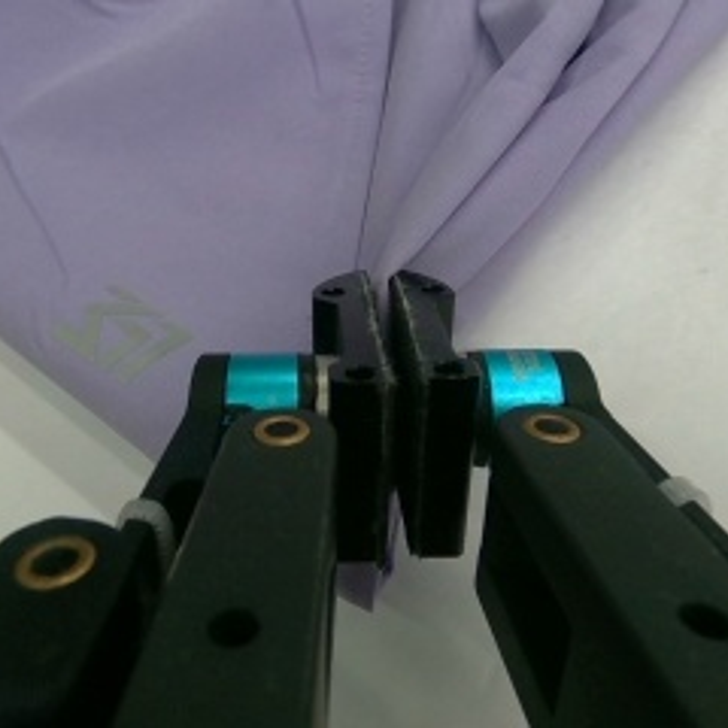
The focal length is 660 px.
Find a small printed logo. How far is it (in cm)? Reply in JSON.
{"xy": [125, 338], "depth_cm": 13.6}
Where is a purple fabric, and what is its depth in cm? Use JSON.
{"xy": [125, 162], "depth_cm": 15.7}
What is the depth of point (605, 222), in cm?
12.6
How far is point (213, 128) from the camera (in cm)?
15.4
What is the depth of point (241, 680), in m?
0.04
